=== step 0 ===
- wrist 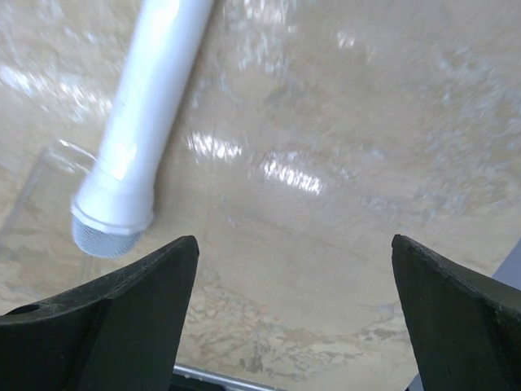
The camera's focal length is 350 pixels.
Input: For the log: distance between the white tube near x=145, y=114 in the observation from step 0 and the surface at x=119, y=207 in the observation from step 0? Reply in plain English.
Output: 6.0 centimeters
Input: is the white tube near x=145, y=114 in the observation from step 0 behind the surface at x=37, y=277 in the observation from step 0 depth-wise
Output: No
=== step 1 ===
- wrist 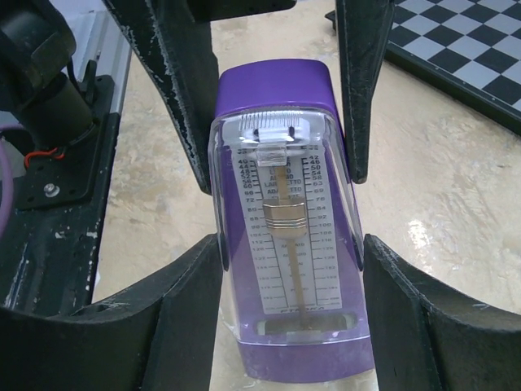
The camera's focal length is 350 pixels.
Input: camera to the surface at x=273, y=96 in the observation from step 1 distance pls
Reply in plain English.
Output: It's about 11.0 centimeters away.
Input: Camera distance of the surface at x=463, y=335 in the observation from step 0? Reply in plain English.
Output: It's 8.1 centimeters away.
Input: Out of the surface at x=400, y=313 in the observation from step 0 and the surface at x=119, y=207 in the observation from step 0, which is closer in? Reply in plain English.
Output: The surface at x=119, y=207 in the observation from step 0 is nearer the lens.
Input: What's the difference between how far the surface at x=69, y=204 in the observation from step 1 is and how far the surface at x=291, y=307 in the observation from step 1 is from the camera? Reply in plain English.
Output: Around 20.9 centimeters deeper.
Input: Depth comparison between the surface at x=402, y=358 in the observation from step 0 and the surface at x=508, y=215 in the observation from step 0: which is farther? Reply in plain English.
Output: My answer is the surface at x=402, y=358 in the observation from step 0.
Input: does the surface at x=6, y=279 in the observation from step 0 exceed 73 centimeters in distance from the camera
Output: No
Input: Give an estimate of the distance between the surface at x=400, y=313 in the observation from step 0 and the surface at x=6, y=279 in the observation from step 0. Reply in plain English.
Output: 33.9 centimeters or so.
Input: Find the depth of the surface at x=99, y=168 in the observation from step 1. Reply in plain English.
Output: Looks like 38.4 centimeters.
